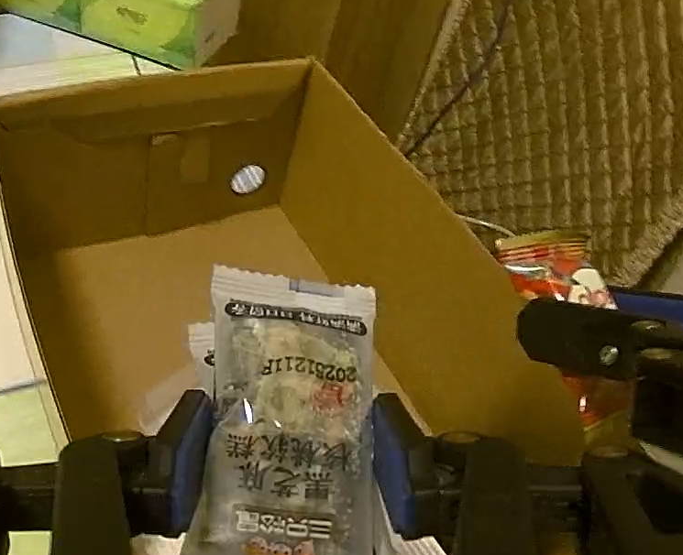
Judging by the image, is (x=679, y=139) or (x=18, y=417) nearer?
(x=18, y=417)

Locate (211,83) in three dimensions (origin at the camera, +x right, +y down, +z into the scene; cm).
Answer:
(-8.0, -12.0, 40.6)

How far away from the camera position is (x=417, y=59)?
104.3 cm

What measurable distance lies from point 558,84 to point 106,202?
1.899 ft

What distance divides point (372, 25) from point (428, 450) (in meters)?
0.92

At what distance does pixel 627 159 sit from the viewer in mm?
722

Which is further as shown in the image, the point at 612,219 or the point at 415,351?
the point at 612,219

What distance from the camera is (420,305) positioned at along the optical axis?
40.5 cm

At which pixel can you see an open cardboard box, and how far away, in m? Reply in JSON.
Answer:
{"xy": [404, 218], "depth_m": 0.398}

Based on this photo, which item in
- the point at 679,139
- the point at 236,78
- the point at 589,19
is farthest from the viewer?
the point at 589,19

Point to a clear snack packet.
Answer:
[290,392]

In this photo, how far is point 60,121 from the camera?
0.37m

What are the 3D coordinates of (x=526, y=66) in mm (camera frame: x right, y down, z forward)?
(237, -263, 815)

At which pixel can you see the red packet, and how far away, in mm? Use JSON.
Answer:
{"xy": [543, 273], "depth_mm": 217}

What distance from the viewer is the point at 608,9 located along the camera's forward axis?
70.9 cm

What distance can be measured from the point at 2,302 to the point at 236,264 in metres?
0.17

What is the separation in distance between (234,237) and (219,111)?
0.348ft

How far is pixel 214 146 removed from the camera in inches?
17.72

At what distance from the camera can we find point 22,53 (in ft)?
1.95

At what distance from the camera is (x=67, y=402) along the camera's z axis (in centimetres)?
37.1
